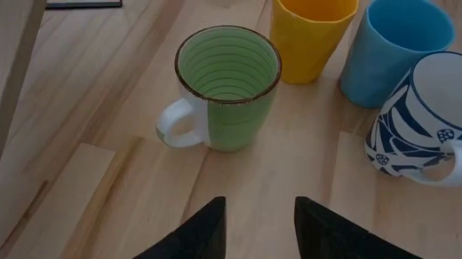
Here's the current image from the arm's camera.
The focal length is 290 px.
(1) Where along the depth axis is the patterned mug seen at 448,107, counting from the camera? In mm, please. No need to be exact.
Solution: 257 millimeters, roughly.
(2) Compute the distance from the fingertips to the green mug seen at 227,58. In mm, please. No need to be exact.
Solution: Something like 198 millimeters.
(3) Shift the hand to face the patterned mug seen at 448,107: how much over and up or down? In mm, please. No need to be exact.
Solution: 178 millimeters to the right and 14 millimeters up.
